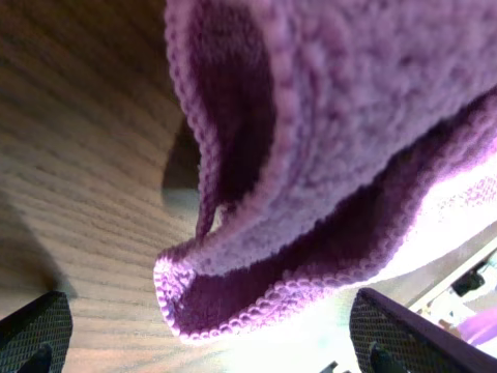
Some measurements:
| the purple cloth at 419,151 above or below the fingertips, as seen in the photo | above |
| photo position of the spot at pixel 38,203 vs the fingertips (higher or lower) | higher |
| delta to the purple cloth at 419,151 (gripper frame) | 43 millimeters to the right / 50 millimeters up / 10 millimeters back |
